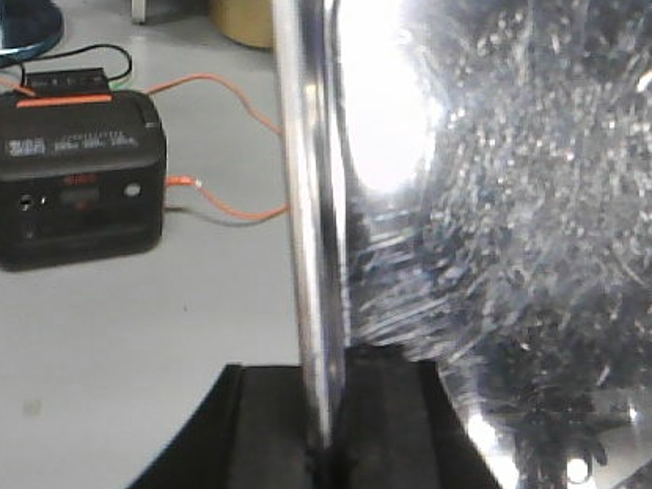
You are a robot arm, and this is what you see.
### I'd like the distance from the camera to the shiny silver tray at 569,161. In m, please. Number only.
0.17

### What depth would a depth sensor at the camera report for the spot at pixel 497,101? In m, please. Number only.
0.17

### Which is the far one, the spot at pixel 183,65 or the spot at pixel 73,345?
spot at pixel 183,65

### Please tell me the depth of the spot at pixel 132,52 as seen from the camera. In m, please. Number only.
1.88

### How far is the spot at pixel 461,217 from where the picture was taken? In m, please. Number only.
0.17

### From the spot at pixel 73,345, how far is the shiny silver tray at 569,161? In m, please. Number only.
1.33

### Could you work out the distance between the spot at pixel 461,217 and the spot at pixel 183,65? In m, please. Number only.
1.82

